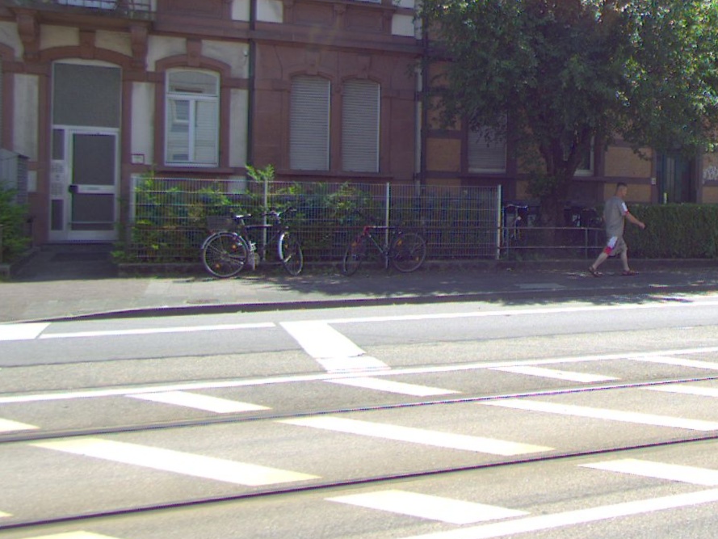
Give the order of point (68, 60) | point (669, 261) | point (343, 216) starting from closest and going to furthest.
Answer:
point (343, 216), point (669, 261), point (68, 60)

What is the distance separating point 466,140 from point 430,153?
1.09m

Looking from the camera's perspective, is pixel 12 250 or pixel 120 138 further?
pixel 120 138

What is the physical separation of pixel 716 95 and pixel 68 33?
508 inches

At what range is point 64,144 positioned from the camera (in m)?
17.3

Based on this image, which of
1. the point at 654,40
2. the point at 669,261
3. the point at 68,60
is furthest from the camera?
the point at 68,60

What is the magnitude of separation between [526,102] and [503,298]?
514cm

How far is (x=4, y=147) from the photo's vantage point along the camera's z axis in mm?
16901

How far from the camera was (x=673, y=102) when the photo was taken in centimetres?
1312

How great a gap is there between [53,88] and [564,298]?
38.1 feet

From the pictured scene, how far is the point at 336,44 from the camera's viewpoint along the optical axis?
18.0m

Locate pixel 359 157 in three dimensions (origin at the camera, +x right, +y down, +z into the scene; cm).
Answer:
(3, -248, 1861)

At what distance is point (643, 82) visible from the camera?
1300 centimetres

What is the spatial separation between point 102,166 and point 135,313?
7956mm

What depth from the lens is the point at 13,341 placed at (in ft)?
28.2

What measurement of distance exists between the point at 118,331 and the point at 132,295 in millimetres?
2198

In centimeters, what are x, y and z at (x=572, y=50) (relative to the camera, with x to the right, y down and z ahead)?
(370, -364, 1322)

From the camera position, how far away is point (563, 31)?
1384 centimetres

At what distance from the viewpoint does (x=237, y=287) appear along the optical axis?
11947 mm

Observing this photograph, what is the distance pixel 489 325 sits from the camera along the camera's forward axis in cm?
891

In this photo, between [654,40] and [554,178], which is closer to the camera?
[654,40]

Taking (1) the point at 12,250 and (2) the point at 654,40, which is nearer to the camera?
(2) the point at 654,40

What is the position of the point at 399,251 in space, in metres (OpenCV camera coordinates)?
(0.71, -0.29, 13.75)
